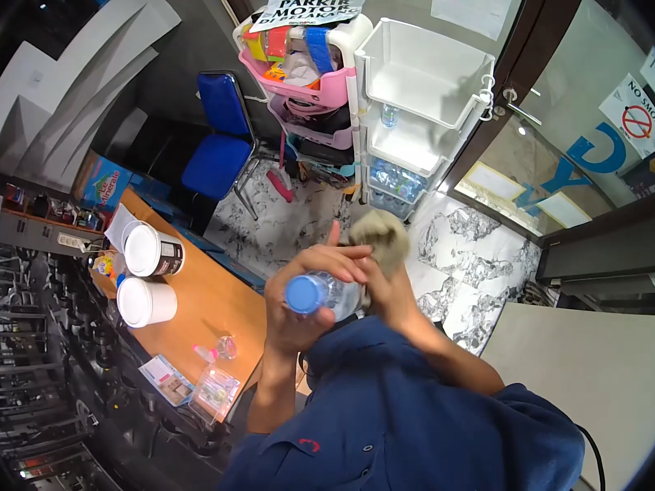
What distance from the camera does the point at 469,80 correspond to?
0.570 m

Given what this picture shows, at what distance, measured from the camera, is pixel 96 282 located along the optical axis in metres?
0.944

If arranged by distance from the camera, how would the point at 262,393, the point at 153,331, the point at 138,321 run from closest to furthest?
1. the point at 262,393
2. the point at 138,321
3. the point at 153,331

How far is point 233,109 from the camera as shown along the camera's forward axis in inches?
49.79

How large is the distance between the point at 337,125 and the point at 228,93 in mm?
764

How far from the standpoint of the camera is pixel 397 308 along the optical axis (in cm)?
29.3

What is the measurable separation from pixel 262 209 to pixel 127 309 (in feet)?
4.148

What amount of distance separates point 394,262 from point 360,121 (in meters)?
0.664

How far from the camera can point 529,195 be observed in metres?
1.570

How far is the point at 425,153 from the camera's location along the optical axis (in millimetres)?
967

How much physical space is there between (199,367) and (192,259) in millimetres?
474

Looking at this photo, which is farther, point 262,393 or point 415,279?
point 415,279

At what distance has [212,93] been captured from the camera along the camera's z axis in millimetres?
1231

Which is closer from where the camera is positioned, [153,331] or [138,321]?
[138,321]

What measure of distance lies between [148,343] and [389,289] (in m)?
1.273

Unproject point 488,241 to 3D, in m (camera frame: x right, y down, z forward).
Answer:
(1.197, -0.031, 1.602)

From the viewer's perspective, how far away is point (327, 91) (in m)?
0.625

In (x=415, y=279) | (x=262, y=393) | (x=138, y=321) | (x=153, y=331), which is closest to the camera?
(x=262, y=393)

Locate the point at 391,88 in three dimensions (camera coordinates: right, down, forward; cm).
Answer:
(19.4, -46.6, 63.0)

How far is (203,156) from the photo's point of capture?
56.41 inches

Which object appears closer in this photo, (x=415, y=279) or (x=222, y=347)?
(x=222, y=347)

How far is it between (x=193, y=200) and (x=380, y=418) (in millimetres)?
2137

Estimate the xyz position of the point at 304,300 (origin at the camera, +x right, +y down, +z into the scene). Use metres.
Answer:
(-0.018, 0.044, 0.199)
